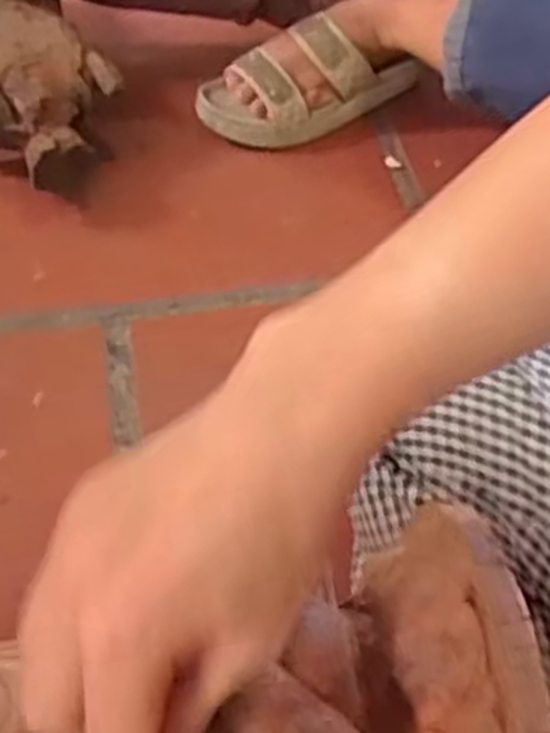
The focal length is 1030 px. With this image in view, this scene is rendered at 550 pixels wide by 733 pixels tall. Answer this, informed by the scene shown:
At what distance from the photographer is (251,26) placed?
0.98 metres

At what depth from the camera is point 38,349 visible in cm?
75.0

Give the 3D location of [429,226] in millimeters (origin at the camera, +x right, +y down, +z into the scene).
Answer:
(47, -43, 319)

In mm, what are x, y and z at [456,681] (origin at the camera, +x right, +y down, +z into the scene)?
(61, 106, 358)

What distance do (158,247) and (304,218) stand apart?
125 mm

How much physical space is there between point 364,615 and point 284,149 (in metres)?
0.56

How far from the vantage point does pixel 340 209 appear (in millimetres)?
862

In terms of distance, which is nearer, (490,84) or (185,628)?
(185,628)

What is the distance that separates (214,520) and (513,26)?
0.48m

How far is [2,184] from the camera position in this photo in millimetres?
861

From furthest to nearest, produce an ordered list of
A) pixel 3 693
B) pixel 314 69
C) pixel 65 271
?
pixel 314 69 → pixel 65 271 → pixel 3 693

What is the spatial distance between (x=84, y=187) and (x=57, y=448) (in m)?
0.26

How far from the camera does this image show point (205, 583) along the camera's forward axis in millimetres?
280

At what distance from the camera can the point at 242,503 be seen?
280 mm

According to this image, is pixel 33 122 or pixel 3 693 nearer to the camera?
pixel 3 693

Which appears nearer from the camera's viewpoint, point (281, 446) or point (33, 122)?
point (281, 446)

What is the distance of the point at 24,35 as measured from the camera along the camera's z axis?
857mm

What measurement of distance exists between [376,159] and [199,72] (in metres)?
0.22

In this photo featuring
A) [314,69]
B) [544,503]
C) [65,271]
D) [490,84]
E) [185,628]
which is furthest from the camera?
[314,69]

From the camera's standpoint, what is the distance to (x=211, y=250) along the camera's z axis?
83.5 cm

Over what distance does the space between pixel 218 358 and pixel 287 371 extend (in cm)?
43.9

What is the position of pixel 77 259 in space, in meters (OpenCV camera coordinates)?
(-0.156, -0.085, 0.806)

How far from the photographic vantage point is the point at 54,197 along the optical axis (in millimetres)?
841
